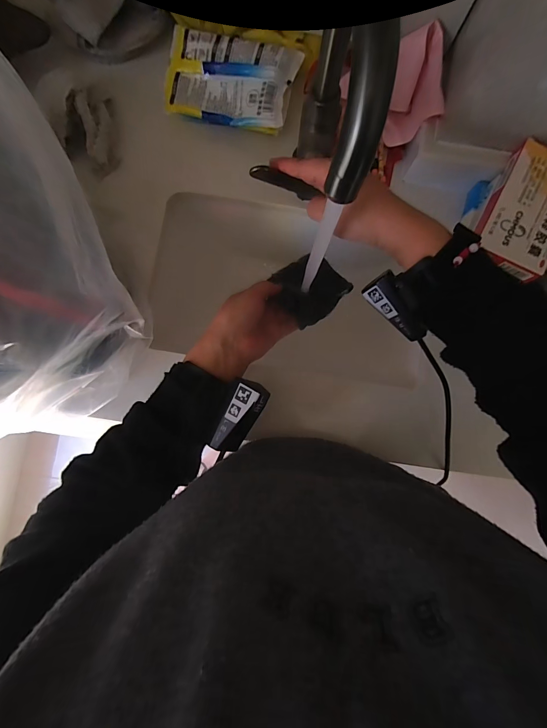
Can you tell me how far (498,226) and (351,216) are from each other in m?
0.189

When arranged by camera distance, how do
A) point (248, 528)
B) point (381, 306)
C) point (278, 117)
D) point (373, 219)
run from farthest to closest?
point (278, 117), point (381, 306), point (373, 219), point (248, 528)

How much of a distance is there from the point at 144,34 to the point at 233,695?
0.616 m

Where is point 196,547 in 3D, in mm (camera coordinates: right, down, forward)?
(-42, 101, 183)

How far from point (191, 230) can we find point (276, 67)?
0.202m

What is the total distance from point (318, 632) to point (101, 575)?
0.116m

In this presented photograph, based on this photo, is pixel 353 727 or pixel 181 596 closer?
pixel 353 727

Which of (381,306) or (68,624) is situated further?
(381,306)

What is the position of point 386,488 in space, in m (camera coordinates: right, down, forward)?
(0.084, 0.092, 0.247)

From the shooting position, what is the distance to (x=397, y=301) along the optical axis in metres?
0.308

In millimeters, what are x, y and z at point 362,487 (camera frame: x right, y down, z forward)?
(64, 89, 241)

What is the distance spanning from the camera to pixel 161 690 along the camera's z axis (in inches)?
5.07

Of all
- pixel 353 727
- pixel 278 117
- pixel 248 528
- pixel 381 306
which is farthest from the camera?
pixel 278 117

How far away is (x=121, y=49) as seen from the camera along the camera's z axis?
1.350ft

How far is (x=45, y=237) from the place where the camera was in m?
0.180

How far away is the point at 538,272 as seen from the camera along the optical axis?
1.133 feet

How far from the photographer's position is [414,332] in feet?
1.034

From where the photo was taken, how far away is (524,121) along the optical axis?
33.7 cm

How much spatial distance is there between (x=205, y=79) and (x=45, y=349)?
38.4 cm

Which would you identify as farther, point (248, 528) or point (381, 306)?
point (381, 306)

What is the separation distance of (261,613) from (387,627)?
6.1cm

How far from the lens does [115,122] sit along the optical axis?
16.10 inches

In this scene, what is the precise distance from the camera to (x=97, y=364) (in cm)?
32.2
